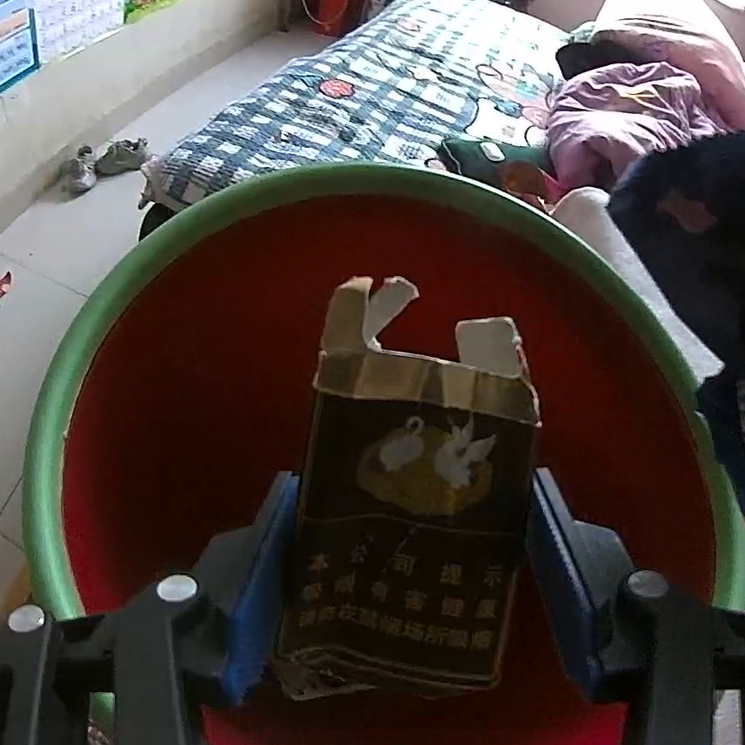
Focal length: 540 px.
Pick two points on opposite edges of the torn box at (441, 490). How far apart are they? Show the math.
True size ≈ 4.5 cm
Edges: (304, 471), (528, 502)
Size in pixels = √((528 - 304)² + (502 - 471)²) = 226 px
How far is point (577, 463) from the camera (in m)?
0.23
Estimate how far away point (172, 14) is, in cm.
147.9
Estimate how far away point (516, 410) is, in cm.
10.8
